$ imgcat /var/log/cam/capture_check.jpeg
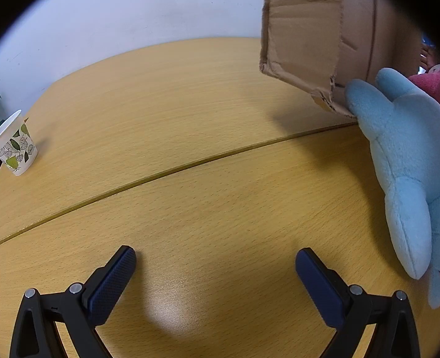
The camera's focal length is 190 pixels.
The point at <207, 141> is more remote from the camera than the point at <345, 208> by 4.6 cm.
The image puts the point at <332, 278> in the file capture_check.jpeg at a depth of 6.7 cm.
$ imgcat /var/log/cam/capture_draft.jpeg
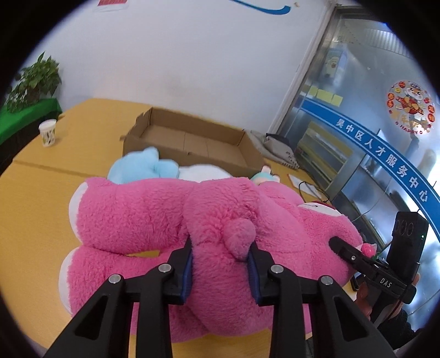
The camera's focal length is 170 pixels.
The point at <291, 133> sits 112.6 cm from the camera.
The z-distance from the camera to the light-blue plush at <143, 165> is 27.5 cm.
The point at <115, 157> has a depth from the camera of 40.3 cm.
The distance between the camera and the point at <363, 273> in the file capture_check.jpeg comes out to 9.6 cm.
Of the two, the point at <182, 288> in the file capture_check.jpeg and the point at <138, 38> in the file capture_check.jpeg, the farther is the point at <138, 38> in the file capture_check.jpeg.
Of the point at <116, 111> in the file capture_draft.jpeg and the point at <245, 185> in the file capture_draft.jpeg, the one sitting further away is the point at <116, 111> in the file capture_draft.jpeg.
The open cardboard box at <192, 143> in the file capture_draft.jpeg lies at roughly 62.6 cm from the camera.
